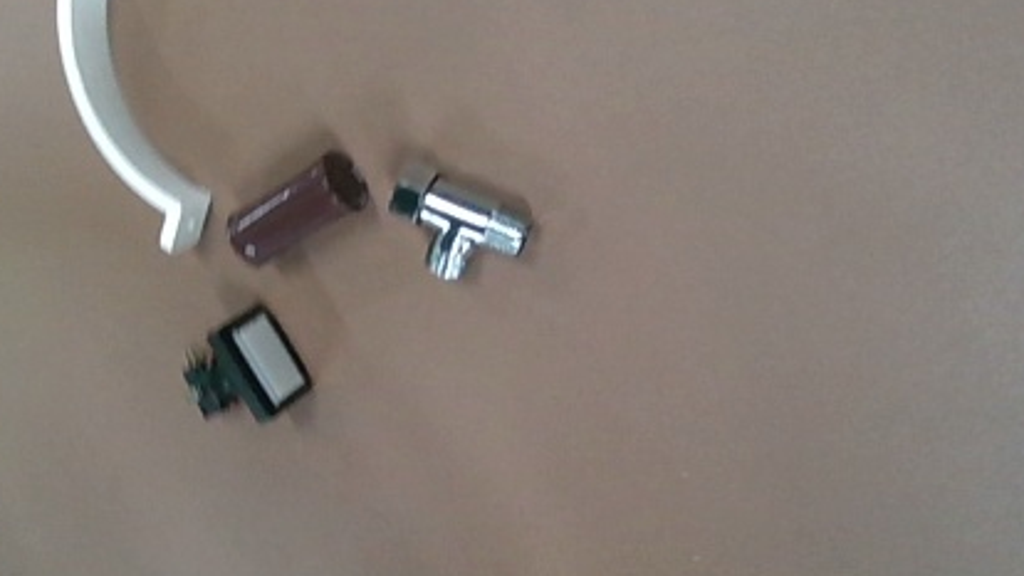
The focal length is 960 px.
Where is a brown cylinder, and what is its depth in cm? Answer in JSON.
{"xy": [295, 208], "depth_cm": 41.7}
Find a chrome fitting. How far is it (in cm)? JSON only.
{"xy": [463, 218], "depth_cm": 39.6}
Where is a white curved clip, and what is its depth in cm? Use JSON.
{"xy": [85, 23], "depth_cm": 43.6}
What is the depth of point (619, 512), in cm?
44.1
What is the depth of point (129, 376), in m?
0.520
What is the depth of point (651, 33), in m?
0.362
